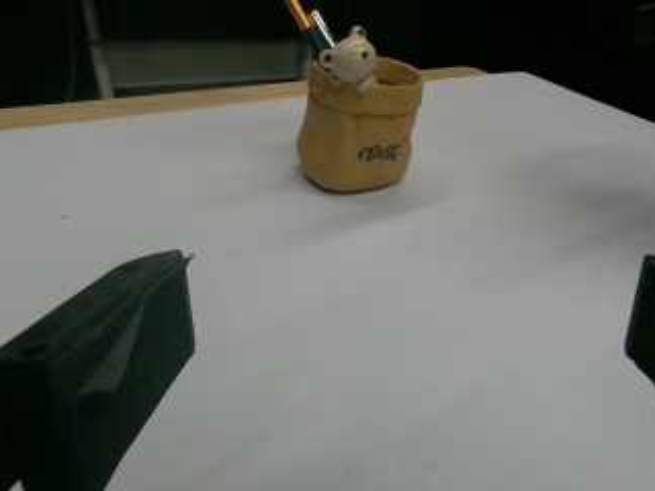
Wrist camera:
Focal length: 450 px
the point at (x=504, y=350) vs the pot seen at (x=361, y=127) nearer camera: The point at (x=504, y=350)
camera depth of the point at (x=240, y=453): 0.16 m
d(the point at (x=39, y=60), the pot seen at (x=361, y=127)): 1.64 m
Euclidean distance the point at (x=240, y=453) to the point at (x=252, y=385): 0.03 m
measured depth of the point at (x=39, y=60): 1.52 m
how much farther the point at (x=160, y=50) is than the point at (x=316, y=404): 1.45 m
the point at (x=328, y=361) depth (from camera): 0.20 m
